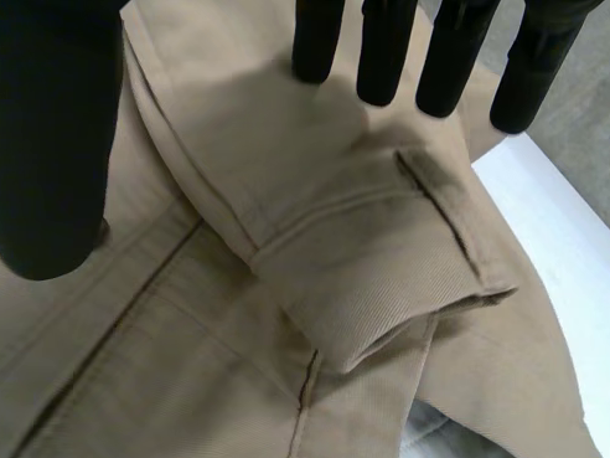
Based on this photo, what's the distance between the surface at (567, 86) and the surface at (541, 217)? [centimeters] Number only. 31.9
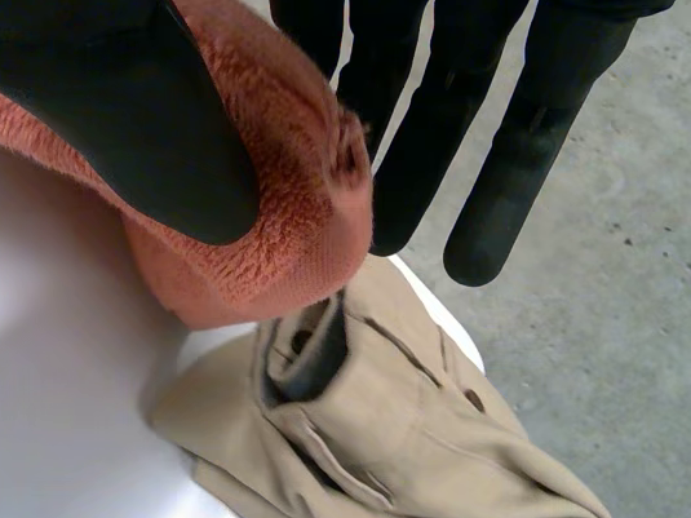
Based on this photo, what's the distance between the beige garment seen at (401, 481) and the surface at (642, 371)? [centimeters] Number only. 56.8
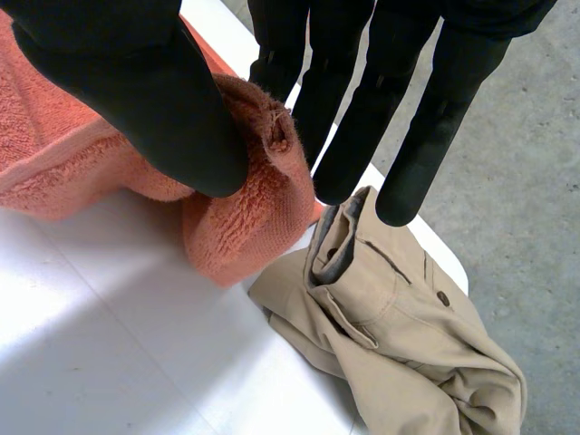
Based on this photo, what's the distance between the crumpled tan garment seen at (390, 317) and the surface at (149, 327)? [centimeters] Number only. 15.1
